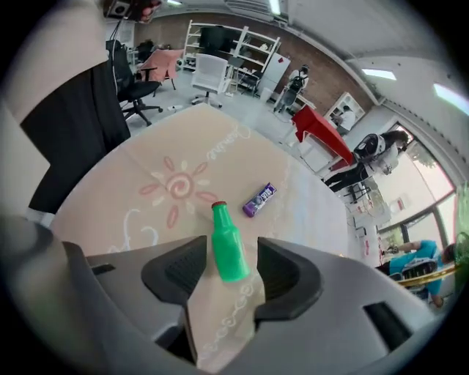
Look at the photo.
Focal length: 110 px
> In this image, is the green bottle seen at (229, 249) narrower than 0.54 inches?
No
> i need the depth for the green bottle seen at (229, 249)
0.108 metres.
